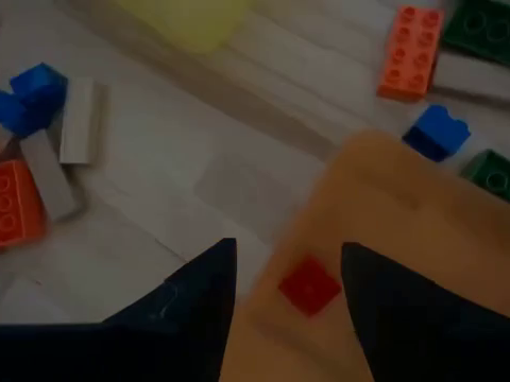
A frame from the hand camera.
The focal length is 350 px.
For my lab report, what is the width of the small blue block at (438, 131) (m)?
Probably around 0.032 m.
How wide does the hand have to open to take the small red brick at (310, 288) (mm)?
Maybe 32 mm.
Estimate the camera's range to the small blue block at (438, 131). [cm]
22.9 cm, roughly.
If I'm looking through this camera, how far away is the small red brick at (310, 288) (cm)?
Somewhere near 23.6 cm.
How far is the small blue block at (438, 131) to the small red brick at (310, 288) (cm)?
My estimate is 13.6 cm.
